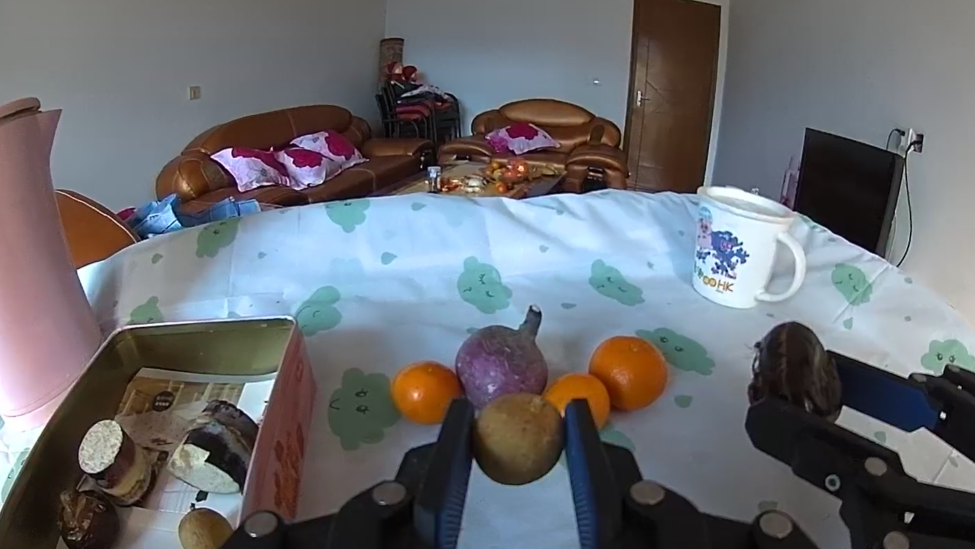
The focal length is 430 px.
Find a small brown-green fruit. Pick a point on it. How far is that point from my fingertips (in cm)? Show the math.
Where the fingertips would meet: pixel (518, 415), depth ≈ 13.1 cm
Small brown-green fruit: pixel (519, 438), depth ≈ 10.4 cm
Ahead = object depth − fingertip depth = 10.4 − 13.1 = -2.7 cm
Right of the fingertips ≈ 0.0 cm
Down from the fingertips ≈ -0.1 cm
Distance = √(ahead² + right² + down²) = √((-2.7)² + 0.0² + (-0.1)²) = 2.7 cm
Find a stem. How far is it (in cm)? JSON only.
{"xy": [532, 323], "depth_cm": 23.0}
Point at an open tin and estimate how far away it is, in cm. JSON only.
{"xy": [290, 378], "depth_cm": 19.4}
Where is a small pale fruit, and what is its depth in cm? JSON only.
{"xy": [206, 534], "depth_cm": 11.8}
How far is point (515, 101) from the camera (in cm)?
394.0
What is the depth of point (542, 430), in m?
0.106
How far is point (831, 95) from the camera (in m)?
1.715
